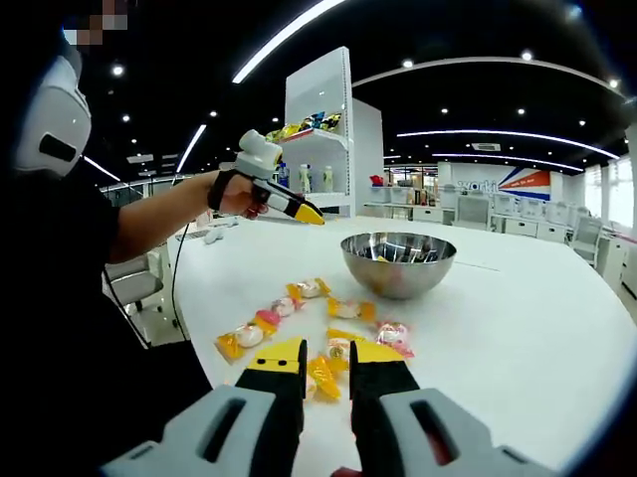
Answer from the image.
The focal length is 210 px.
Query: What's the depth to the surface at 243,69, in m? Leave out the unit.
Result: 1.779
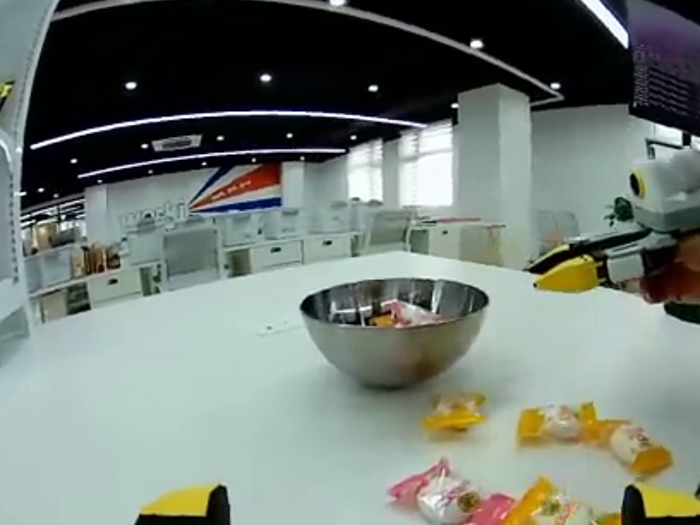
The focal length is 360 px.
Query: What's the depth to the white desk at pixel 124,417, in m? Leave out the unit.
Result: 0.326
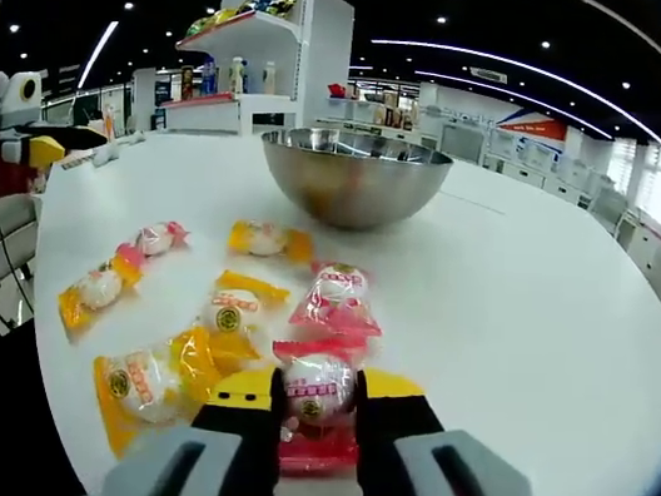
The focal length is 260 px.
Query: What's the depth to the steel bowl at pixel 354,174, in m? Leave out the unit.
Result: 0.186
